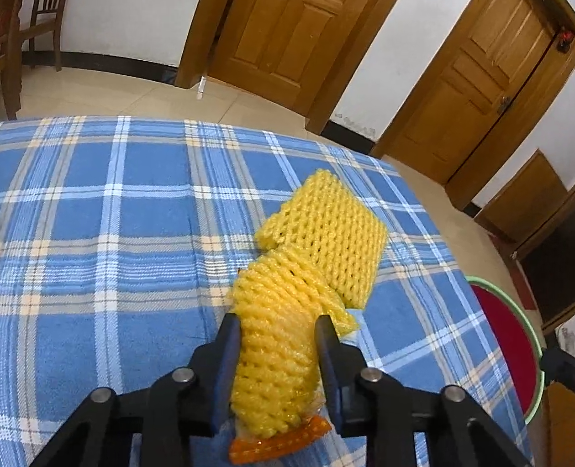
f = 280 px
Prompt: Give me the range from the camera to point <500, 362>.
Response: approximately 0.207m

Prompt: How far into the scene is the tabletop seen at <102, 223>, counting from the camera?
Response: approximately 0.148m

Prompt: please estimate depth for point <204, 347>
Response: approximately 0.089m

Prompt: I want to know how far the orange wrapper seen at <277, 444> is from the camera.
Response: approximately 0.097m

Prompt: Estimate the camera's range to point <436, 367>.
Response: approximately 0.175m

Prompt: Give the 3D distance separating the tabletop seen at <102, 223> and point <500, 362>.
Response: approximately 0.372m

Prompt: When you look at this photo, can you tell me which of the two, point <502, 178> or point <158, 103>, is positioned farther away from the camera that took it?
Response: point <502, 178>

